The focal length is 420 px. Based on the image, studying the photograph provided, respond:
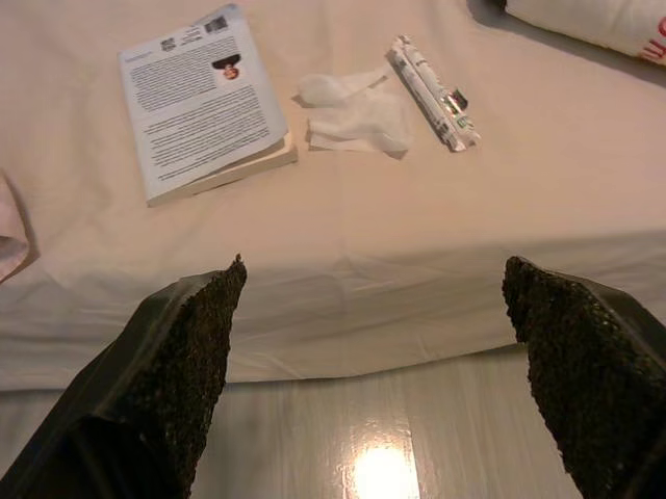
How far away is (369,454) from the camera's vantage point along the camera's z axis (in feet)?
2.17

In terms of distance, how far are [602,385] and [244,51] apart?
0.46m

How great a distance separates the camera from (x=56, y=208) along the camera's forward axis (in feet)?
1.26

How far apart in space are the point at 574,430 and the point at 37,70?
571mm

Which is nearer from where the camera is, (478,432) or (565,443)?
(565,443)

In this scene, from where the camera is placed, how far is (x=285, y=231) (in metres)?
0.38

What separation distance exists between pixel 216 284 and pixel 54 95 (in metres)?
0.47

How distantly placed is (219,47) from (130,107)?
4.43 inches

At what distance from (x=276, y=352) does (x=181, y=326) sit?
17.75 inches

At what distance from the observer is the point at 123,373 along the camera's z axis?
6.1cm

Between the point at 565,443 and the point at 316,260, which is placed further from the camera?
the point at 316,260

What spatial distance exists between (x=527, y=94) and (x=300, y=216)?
26.7 cm

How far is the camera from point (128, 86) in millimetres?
437

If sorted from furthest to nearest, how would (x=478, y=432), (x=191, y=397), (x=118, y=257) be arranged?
(x=478, y=432), (x=118, y=257), (x=191, y=397)

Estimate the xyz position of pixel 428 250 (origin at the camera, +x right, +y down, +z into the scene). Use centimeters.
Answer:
(8.3, 0.4, 37.3)

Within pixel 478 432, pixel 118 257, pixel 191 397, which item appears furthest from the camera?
pixel 478 432

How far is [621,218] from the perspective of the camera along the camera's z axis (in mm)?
380

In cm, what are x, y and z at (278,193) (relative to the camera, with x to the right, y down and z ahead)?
(-5.3, -4.8, 39.2)

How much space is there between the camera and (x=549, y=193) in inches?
15.26

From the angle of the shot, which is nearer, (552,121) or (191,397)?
(191,397)

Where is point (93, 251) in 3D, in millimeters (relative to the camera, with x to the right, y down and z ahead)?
(-215, 5, 370)

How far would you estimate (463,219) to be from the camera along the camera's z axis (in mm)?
379

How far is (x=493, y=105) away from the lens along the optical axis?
0.42 meters
